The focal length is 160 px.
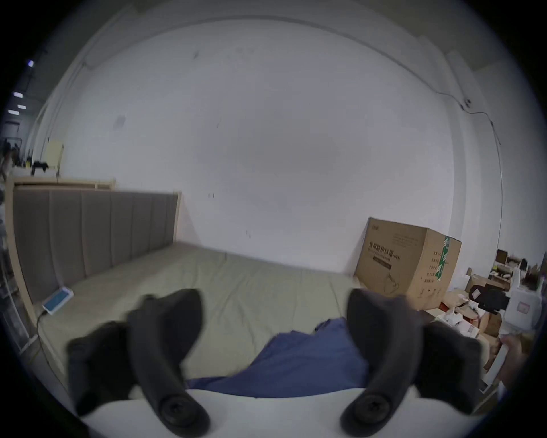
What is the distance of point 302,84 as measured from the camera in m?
1.062

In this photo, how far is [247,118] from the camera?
1.094m

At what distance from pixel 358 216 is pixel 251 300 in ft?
3.350

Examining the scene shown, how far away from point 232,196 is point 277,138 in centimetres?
55.5

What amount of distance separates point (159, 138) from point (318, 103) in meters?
1.411

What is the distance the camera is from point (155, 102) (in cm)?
103.7

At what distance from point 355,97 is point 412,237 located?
1265 millimetres

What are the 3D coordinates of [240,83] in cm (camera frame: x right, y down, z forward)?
(-28.3, -117.7, 105.2)

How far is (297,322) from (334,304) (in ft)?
0.887

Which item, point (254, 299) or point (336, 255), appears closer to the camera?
point (254, 299)

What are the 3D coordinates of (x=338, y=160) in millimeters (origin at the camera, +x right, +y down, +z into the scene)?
(500, -462, 1139)

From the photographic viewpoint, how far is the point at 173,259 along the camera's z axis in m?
0.807

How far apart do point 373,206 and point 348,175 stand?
34.1cm

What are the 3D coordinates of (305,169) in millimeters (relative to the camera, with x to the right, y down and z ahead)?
(237, -373, 1145)

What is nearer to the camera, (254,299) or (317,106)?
(254,299)

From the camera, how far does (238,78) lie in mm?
1045

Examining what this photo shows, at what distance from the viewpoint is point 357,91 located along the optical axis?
1.065 meters

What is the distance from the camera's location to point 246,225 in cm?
117.8

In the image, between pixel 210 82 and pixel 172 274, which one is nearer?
pixel 172 274

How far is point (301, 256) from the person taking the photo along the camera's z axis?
1.206 meters

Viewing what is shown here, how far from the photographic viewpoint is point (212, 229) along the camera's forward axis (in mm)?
1175
